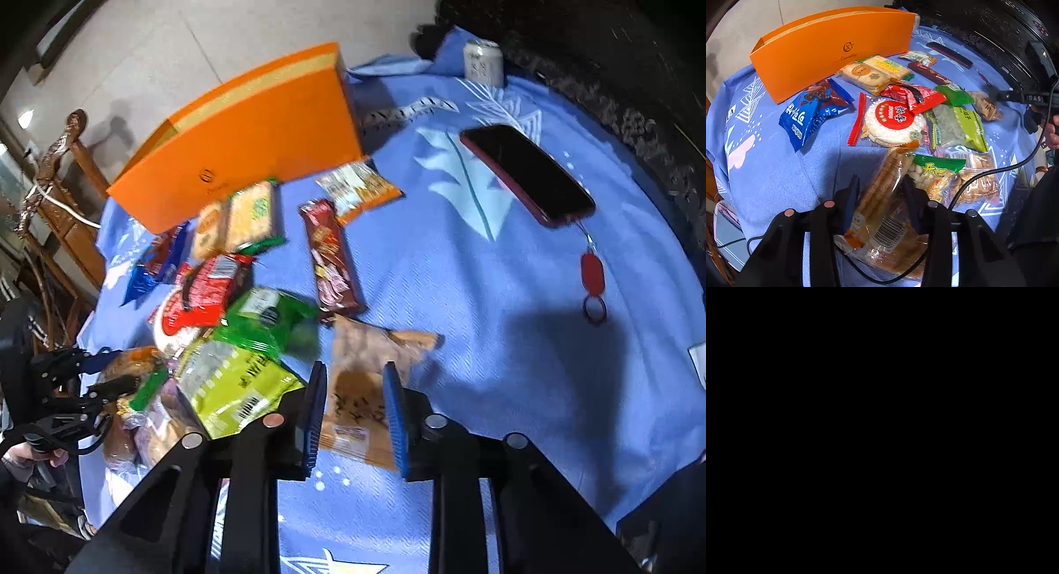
How far away from the viewer does the blue tablecloth located at x=507, y=309 sit? Give it in m. Tell me briefly. -> Its depth is about 0.161m.
How far away from the viewer does the dark phone located at x=528, y=175 sit? Give it in m. Tell me briefly. -> Its depth is about 0.200m.
How far away from the viewer does the spot at x=218, y=265 sit? Give it in m. Tell me briefly. -> Its depth is about 0.219m.
How far away from the viewer does the spot at x=302, y=525 sit? Give it in m. Tell me briefly. -> Its depth is about 0.127m.
How far away from the viewer does the spot at x=257, y=203 sit? Give it in m. Tell me briefly. -> Its depth is about 0.254m.
How far away from the viewer does the spot at x=578, y=217 sit? Give it in m. Tell me briefly. -> Its depth is about 0.170m.
